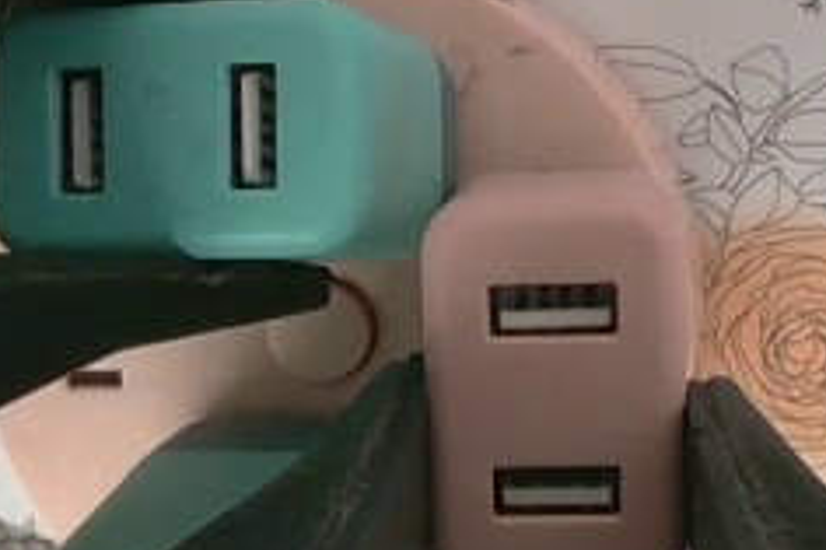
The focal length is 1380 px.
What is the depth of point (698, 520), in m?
0.107
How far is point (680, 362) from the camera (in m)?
0.134
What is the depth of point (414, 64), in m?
0.153
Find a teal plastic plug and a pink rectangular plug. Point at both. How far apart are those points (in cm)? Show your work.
Teal plastic plug: pixel (257, 127), depth ≈ 13.7 cm
Pink rectangular plug: pixel (558, 285), depth ≈ 13.3 cm
Offset in the image plane ≈ 3.4 cm
Depth offset = 13.7 − 13.3 = 0.4 cm
Total distance = √(offset in the image plane² + depth offset²) = √(3.4² + 0.4²) = 3.4 cm
